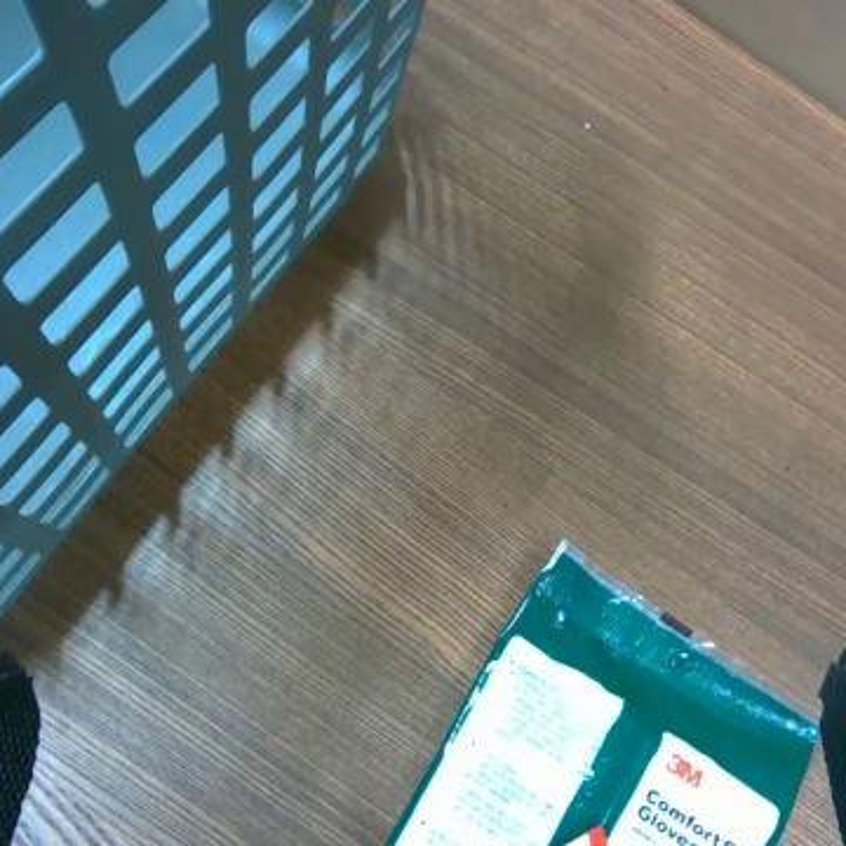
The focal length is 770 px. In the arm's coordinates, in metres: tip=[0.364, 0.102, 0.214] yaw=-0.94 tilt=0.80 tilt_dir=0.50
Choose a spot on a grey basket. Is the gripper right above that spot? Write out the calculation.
Grey basket: pixel (12, 186)
Where the gripper would land: (359, 689)
Error right in the picture ≈ -0.069 m
Error up in the picture ≈ 0.080 m
Picture right, in the arm's axes = (cos(yaw), sin(yaw)) = (cos(-0.94), sin(-0.94)) = (0.590, -0.808)
Picture up, in the arm's axes = (-sin(yaw), cos(yaw)) = (0.808, 0.590)
Move = error right * picture right + error up * picture up = -0.069 * (0.590, -0.808) + 0.080 * (0.808, 0.590) = (0.024, 0.103) m
Target = tip + move = (0.364, 0.102) + (0.024, 0.103) = (0.388, 0.205) m
Distance to move = sqrt(0.024^2 + 0.103^2) = 0.106 m
Lined up (within 0.02 m)? 0.106 >= 0.02, so no
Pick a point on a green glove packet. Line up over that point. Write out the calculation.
Green glove packet: pixel (623, 748)
Where the gripper would land: (359, 689)
Error right in the picture ≈ 0.106 m
Error up in the picture ≈ -0.021 m
Picture right, in the arm's axes = (cos(yaw), sin(yaw)) = (cos(-0.94), sin(-0.94)) = (0.590, -0.808)
Picture up, in the arm's axes = (-sin(yaw), cos(yaw)) = (0.808, 0.590)
Move = error right * picture right + error up * picture up = 0.106 * (0.590, -0.808) + (-0.021) * (0.808, 0.590) = (0.046, -0.098) m
Target = tip + move = (0.364, 0.102) + (0.046, -0.098) = (0.410, 0.004) m
Distance to move = sqrt(0.046^2 + (-0.098)^2) = 0.108 m
Lined up before moving (within 0.02 m)? 0.108 >= 0.02, so no
